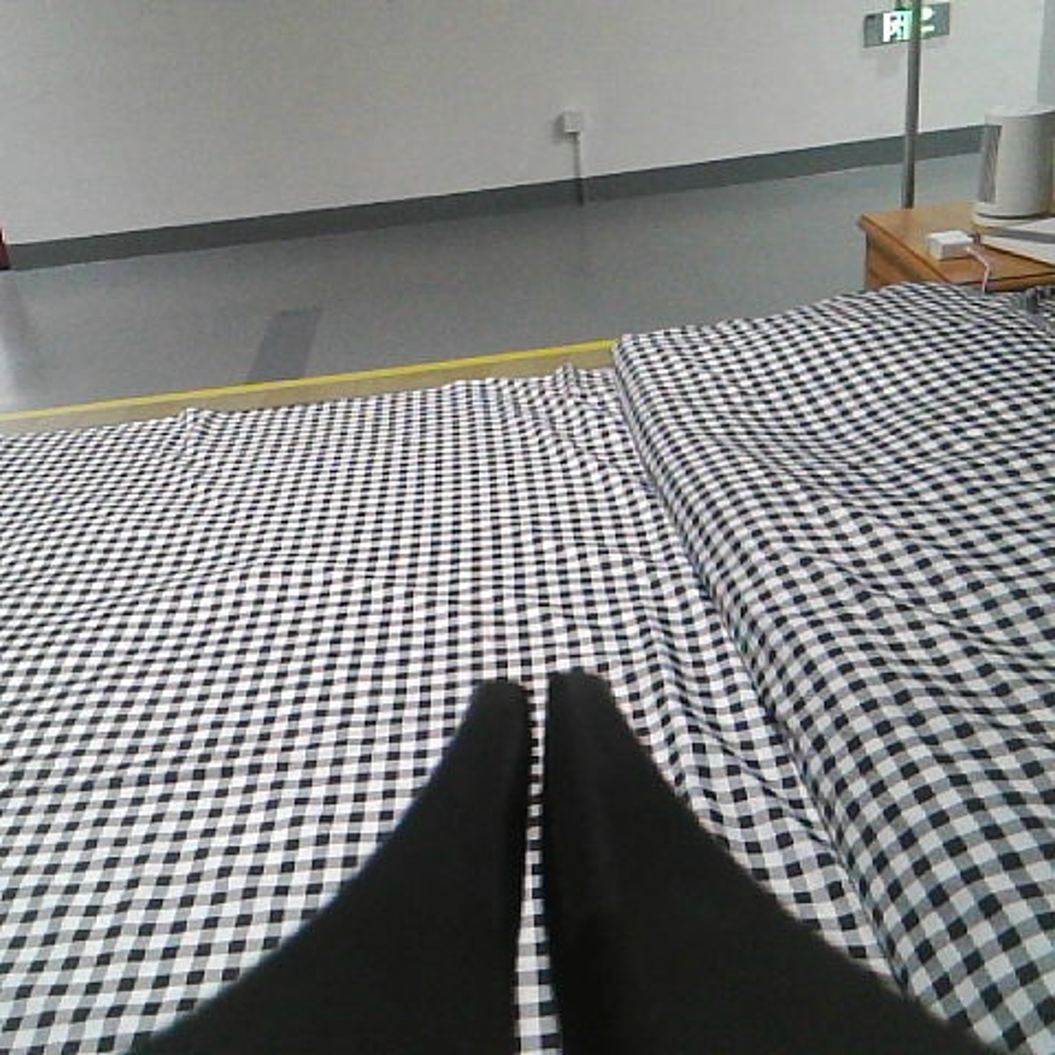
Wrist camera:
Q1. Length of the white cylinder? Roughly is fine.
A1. 0.2 m.

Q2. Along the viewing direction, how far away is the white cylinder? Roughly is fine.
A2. 1.8 m.

